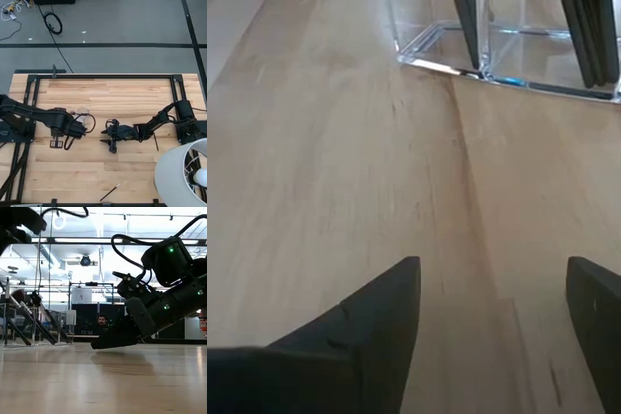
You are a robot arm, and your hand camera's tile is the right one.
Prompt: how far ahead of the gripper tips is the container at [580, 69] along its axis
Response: 10.2cm

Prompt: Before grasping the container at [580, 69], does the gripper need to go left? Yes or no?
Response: no

